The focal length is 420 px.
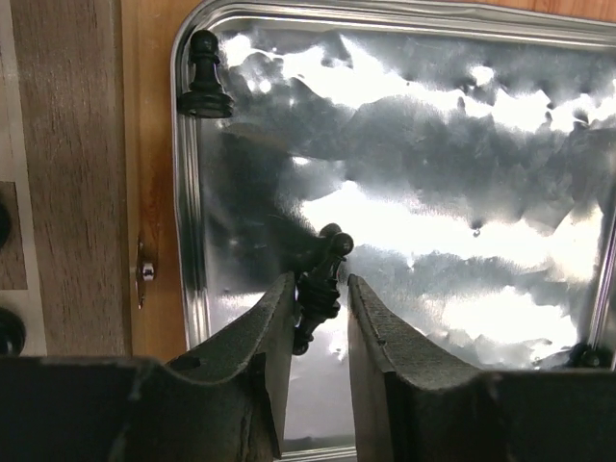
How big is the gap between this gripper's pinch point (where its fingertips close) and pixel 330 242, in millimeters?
16

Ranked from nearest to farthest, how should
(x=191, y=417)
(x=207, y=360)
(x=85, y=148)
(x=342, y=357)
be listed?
(x=191, y=417) < (x=207, y=360) < (x=85, y=148) < (x=342, y=357)

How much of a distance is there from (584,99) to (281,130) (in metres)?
0.12

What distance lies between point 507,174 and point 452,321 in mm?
65

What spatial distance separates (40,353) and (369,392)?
0.324ft

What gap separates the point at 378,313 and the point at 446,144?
7.8 centimetres

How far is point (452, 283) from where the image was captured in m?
0.17

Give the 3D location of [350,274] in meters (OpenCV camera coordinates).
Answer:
(0.016, 0.016, 0.155)

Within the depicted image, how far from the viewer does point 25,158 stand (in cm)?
11.0

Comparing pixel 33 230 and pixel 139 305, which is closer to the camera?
pixel 33 230

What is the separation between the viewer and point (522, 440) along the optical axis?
3.1 centimetres

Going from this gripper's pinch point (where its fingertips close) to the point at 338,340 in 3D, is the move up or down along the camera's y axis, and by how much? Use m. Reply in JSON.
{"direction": "down", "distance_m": 0.025}

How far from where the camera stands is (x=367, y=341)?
0.301 ft

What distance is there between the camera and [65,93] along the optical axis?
107 millimetres

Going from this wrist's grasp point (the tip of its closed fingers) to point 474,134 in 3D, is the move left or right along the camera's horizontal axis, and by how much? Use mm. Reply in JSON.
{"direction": "right", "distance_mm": 58}

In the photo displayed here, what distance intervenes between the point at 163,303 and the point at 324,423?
8.7 cm

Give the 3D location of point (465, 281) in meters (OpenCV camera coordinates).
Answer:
(0.066, 0.021, 0.170)

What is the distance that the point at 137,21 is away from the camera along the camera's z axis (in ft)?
0.39

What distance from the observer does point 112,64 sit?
0.11 metres

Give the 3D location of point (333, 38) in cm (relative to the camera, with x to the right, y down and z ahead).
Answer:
(0.8, -6.2, 13.3)

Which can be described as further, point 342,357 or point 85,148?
point 342,357

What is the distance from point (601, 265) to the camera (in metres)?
0.18

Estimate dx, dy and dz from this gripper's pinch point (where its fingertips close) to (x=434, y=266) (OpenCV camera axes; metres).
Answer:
(0.046, -0.005, 0.016)

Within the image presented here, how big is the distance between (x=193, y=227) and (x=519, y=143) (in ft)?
0.41

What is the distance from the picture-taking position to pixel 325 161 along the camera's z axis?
0.14 metres

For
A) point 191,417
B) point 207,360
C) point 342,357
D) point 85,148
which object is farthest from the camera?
point 342,357

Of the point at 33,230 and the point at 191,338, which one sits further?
the point at 191,338
